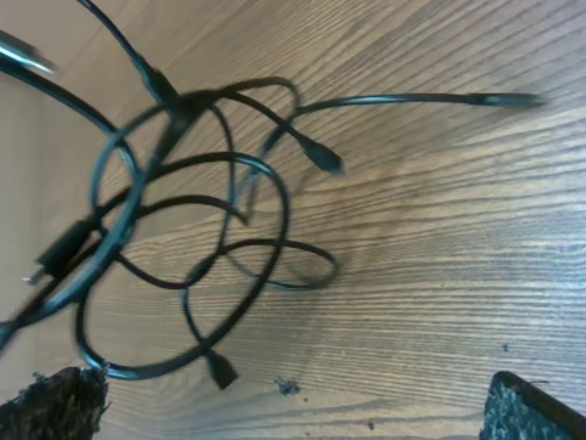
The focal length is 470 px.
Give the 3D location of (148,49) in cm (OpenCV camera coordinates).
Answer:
(-19.6, -23.2, 63.2)

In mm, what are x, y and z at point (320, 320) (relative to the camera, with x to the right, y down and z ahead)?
(22, 79, 367)

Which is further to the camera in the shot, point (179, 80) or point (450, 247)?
point (179, 80)

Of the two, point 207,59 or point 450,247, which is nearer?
point 450,247

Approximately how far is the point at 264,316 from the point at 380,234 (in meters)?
0.145

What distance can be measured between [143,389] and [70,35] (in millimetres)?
603

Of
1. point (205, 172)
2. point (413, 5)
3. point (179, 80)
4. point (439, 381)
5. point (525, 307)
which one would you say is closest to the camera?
point (525, 307)

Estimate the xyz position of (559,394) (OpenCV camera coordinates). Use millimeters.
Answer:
(140, 92, 240)

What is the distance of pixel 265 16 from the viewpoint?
0.447m

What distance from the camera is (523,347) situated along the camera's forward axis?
255 millimetres

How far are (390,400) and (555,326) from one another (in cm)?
12.2

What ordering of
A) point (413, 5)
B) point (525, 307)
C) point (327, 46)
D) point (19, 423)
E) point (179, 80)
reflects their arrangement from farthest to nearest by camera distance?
point (179, 80) > point (327, 46) > point (413, 5) > point (525, 307) > point (19, 423)

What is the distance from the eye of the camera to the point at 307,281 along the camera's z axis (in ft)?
1.249

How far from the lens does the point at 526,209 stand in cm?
26.0

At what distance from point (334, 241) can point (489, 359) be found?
0.141 metres

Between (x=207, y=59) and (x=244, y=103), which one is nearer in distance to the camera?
(x=244, y=103)

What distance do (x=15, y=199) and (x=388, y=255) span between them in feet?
2.913

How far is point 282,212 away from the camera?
409 millimetres

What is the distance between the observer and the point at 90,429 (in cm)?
9.0

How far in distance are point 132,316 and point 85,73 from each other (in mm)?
454

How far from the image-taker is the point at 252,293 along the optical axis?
432 millimetres

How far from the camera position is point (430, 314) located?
29.8 centimetres

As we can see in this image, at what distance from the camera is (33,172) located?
3.203 ft
